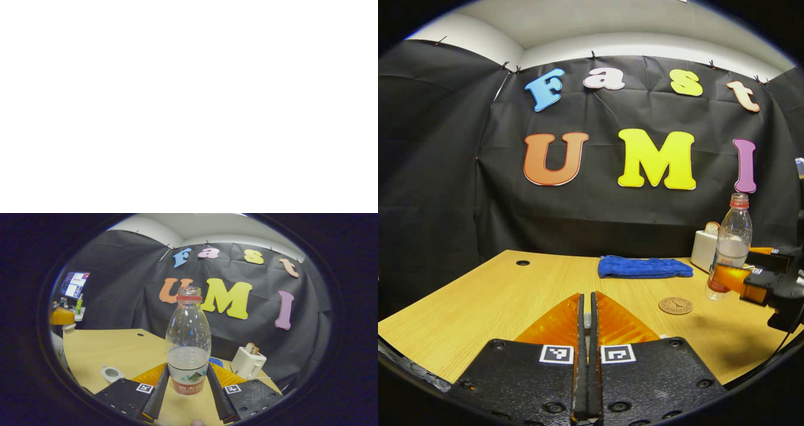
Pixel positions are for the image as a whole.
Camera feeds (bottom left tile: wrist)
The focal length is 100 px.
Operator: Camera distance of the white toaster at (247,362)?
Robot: Close to 34.4 centimeters.
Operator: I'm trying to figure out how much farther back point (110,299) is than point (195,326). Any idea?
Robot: About 73.1 centimeters.
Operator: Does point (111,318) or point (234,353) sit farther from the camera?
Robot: I'd go with point (111,318).
